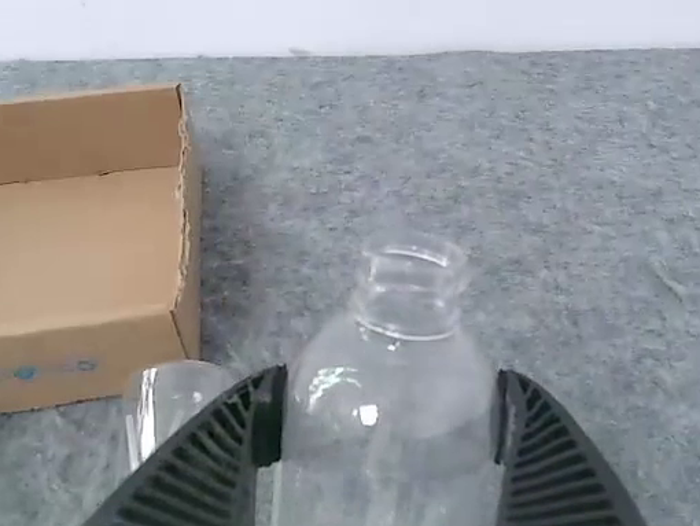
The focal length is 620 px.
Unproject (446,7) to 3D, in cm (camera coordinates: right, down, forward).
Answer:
(6.9, -18.2, 44.1)

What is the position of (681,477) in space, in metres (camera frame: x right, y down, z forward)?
(0.124, 0.080, 0.227)

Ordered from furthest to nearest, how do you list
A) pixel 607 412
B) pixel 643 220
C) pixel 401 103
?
pixel 401 103, pixel 643 220, pixel 607 412

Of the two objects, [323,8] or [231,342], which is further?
[323,8]

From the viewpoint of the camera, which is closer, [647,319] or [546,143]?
[647,319]

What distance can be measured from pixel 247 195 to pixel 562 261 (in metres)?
0.17

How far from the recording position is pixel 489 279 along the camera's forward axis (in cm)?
29.0

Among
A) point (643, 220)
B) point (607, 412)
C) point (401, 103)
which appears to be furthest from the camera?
point (401, 103)

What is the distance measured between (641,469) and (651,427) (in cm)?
1.8

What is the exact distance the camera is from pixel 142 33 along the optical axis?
471 millimetres

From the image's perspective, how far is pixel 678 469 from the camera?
229 mm

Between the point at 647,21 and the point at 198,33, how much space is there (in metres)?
0.33

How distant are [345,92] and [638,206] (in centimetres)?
19.6

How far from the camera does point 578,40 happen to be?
0.45 m

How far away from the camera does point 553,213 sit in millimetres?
318

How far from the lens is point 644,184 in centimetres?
33.4

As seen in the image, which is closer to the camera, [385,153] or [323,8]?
[385,153]

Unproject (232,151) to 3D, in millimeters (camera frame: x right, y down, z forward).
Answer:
(-69, -65, 368)

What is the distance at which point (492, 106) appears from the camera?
0.39 meters

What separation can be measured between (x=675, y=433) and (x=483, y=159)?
0.18m

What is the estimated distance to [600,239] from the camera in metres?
0.30

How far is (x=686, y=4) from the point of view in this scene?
0.43 metres

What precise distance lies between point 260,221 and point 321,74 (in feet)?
0.48
